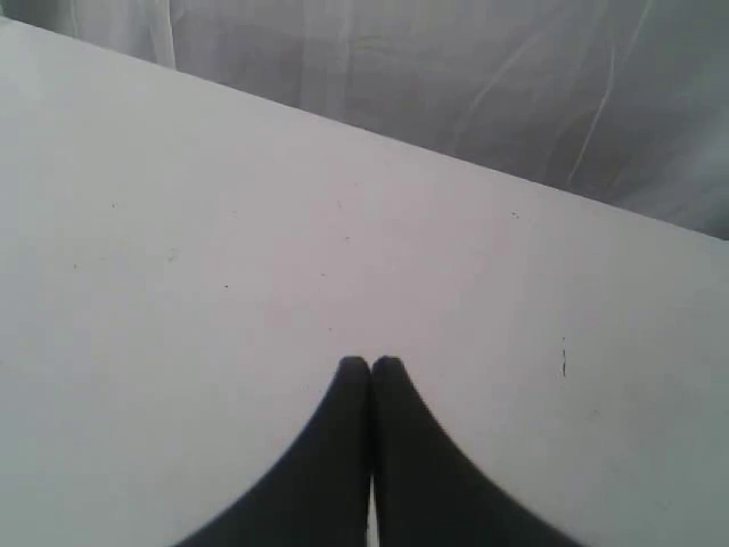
> Report the depth value at the spot at pixel 107,243. Answer in centimetres. A rough figure will do.
Roughly 47 centimeters.
> Give me the range from the camera to the spot at pixel 366,345. Answer in centimetres. A rough figure will do.
Roughly 43 centimeters.
> What distance separates the spot at pixel 366,345 from the spot at pixel 653,206 (centimetres)? A rough figure will do.
Roughly 47 centimeters.
> Tell me how far into the scene the spot at pixel 224,135 sits, measured from the camera. Answer in centimetres. A rough figure will do.
Roughly 63 centimeters.
> Depth to the spot at pixel 653,206, please. Answer in centimetres. A rough figure will do.
Roughly 71 centimeters.
> So how far is the spot at pixel 228,62 from the spot at pixel 107,243 (centimetres)? A rough figure will do.
Roughly 36 centimeters.
> 100 centimeters: is the spot at pixel 228,62 farther than that from the camera? (Y/N)
N.
> Is it more than 20 centimeters from the camera to the spot at pixel 185,483? (Y/N)
Y.
